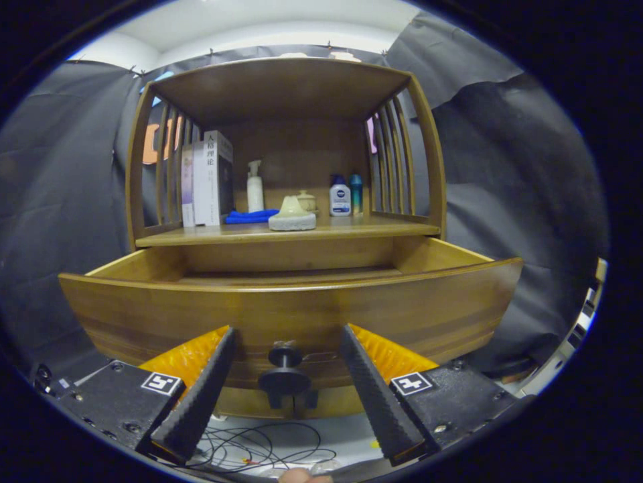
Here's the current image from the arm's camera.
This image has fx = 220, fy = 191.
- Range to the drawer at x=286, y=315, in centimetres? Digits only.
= 13.9
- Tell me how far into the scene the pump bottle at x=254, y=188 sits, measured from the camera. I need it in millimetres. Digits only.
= 569
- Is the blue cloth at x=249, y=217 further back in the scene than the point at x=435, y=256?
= yes
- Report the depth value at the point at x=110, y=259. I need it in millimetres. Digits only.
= 752
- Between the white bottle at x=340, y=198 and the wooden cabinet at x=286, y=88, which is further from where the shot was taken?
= white bottle
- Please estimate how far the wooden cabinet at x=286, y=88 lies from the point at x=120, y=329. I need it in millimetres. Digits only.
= 593
